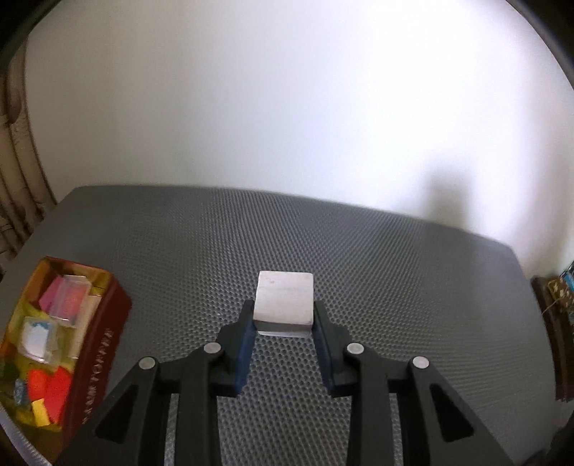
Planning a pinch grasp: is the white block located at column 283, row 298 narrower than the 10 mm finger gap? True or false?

false

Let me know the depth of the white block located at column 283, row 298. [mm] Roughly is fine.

The distance between the lens and the white block located at column 283, row 298 is 117 mm.

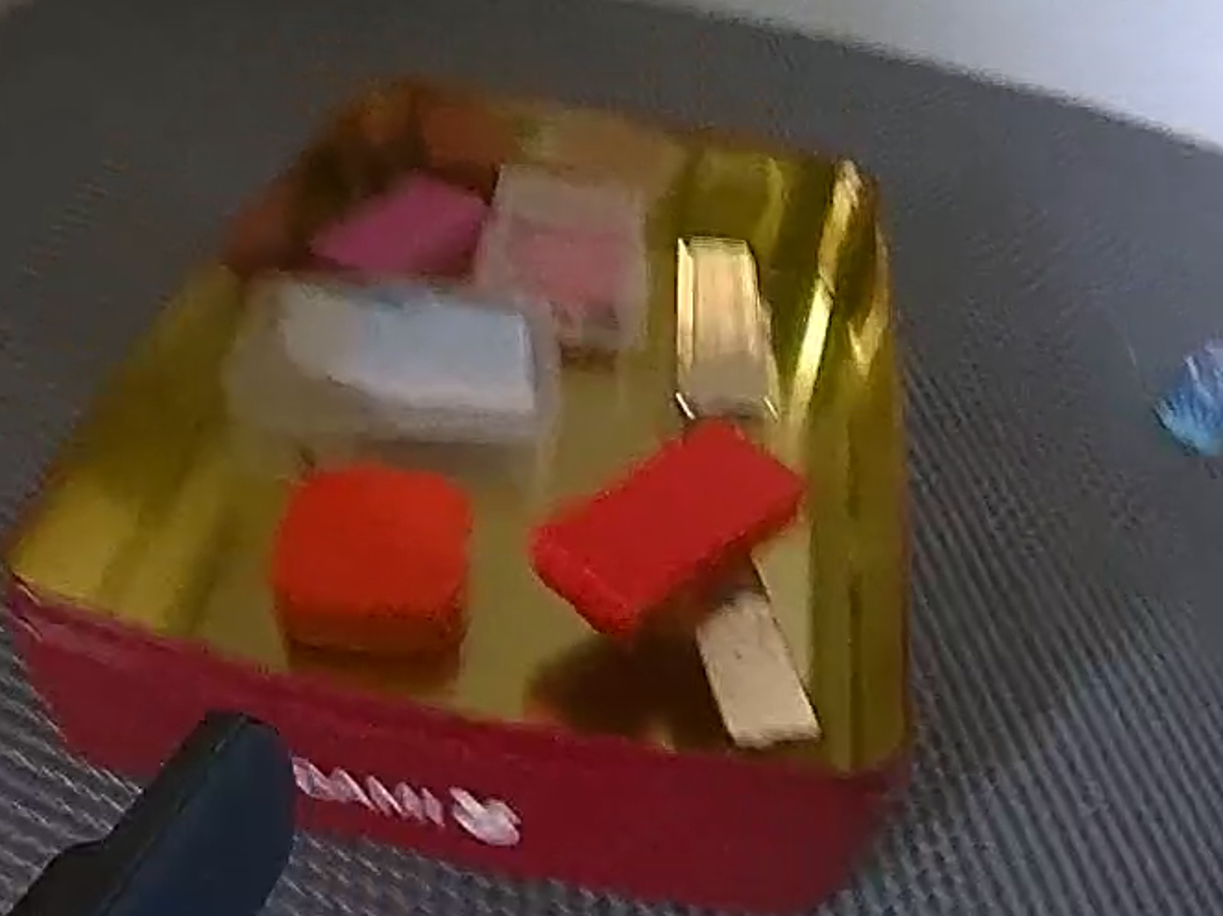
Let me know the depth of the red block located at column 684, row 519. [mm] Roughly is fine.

The distance between the lens and the red block located at column 684, row 519 is 260 mm.

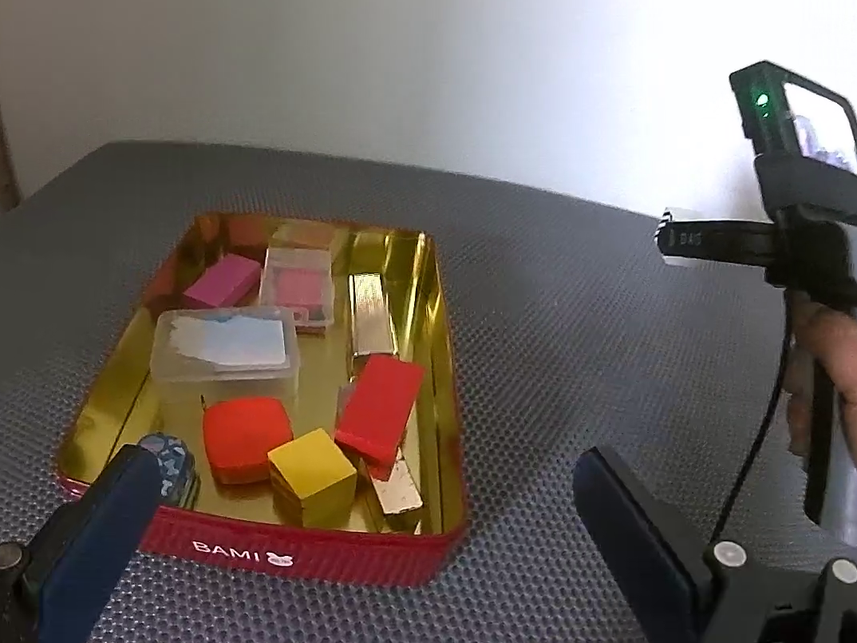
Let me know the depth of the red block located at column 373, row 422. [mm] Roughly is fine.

The distance between the lens and the red block located at column 373, row 422 is 240 mm.

